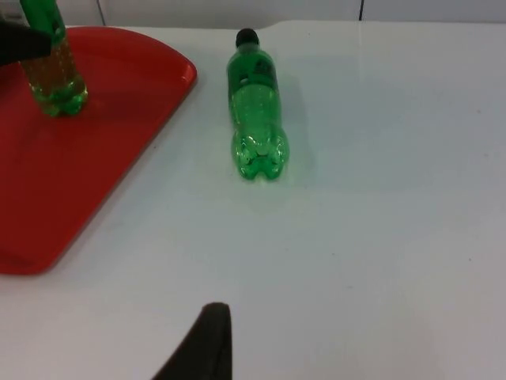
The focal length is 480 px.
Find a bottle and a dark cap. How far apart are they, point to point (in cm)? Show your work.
Bottle: at (261, 150), depth ~ 47.8 cm
Dark cap: at (247, 36), depth ~ 62.1 cm
Offset across the image ~ 16.3 cm
Depth offset = 62.1 - 47.8 = 14.3 cm
Total distance = sqrt(offset across the image**2 + depth offset**2) = sqrt(16.3**2 + 14.3**2) = 21.7 cm
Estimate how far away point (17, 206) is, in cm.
50.3
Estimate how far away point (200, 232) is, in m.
0.472
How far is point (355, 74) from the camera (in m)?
0.626
